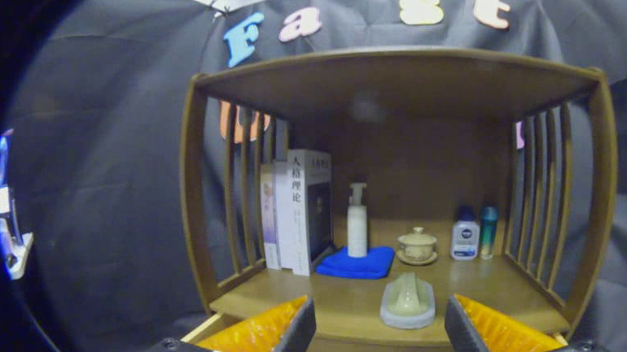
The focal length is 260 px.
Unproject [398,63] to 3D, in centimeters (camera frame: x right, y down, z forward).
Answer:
(9.1, -15.7, 27.6)

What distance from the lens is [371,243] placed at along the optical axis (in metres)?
0.595

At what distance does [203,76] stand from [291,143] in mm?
343

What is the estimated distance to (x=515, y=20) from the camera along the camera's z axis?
0.673 meters

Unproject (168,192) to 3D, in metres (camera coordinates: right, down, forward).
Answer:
(-0.684, 0.064, 1.072)

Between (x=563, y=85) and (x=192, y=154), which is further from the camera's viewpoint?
(x=192, y=154)

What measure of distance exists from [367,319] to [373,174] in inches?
14.82

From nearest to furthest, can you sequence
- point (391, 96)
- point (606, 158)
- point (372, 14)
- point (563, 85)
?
point (606, 158) → point (563, 85) → point (391, 96) → point (372, 14)

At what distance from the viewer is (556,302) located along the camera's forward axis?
207 millimetres

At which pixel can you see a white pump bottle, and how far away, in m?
(356, 219), 0.559 m

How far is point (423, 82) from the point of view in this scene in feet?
1.079

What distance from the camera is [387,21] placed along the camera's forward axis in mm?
910

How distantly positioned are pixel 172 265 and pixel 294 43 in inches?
50.28

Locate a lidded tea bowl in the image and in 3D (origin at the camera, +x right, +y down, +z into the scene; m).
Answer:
[418, 247], at (0.204, 0.165, 0.476)

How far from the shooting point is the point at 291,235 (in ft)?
1.594

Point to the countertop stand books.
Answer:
[300, 210]

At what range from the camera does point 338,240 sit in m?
0.627

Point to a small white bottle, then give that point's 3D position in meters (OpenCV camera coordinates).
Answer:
(466, 235), at (0.321, 0.145, 0.478)

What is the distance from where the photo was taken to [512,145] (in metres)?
0.455

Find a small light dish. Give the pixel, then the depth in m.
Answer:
(408,302), 0.277 m

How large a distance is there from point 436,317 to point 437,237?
0.293 m

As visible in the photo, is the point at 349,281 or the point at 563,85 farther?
the point at 349,281

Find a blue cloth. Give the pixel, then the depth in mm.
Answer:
[356,264], 469 mm
